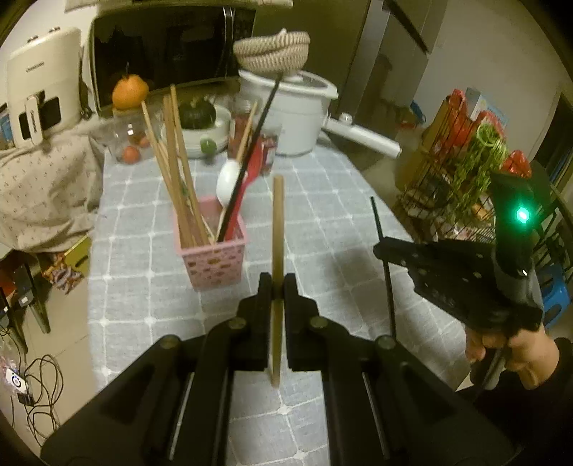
Out of the wooden chopstick near (277, 218) and the grey checked tablecloth near (322, 200), the one further from the camera is the grey checked tablecloth.
The grey checked tablecloth near (322, 200) lies at a distance from the pink utensil holder near (211, 255) of about 279mm.
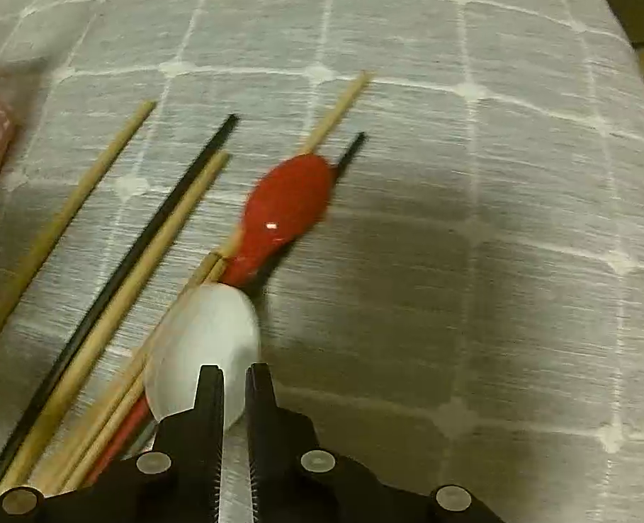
The grey checked tablecloth near (446, 122) lies at a distance from pixel (538, 147) of about 44mm.
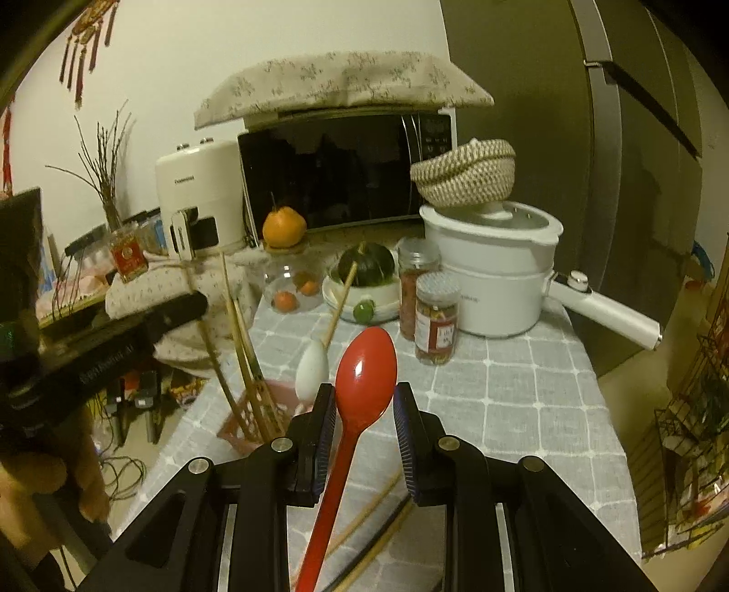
The glossy red spoon near (360, 387) lies at a distance from pixel (213, 321) of about 624mm.
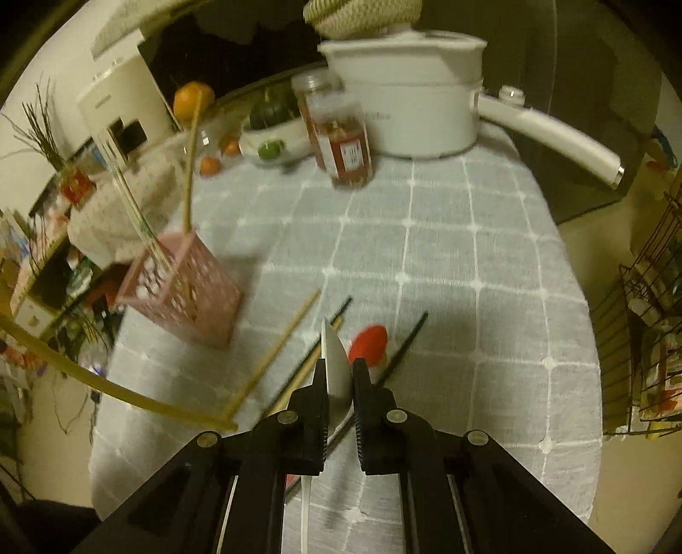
The white spoon near (335, 362) lies at a distance from the tablecloth near (469, 276) of about 172mm.
